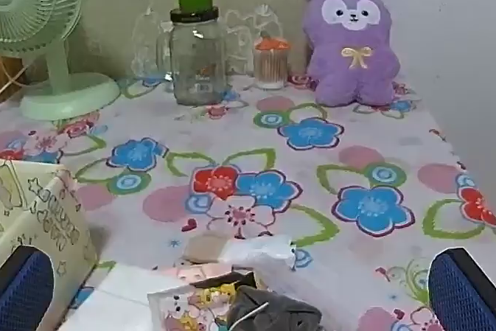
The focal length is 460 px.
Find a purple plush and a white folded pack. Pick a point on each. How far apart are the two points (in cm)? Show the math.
Purple plush: at (351, 41), depth ≈ 64.5 cm
White folded pack: at (111, 325), depth ≈ 27.7 cm
Offset across the image ≈ 35.6 cm
Depth offset = 64.5 - 27.7 = 36.8 cm
Distance = √(offset across the image² + depth offset²) = √(35.6² + 36.8²) = 51.2 cm
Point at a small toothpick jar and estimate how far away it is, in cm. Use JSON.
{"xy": [271, 63], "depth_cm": 71.1}
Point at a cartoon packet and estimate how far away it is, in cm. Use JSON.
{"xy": [189, 329], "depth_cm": 25.6}
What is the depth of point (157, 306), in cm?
25.6
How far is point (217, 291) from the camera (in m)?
0.27
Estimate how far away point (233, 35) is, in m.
0.79
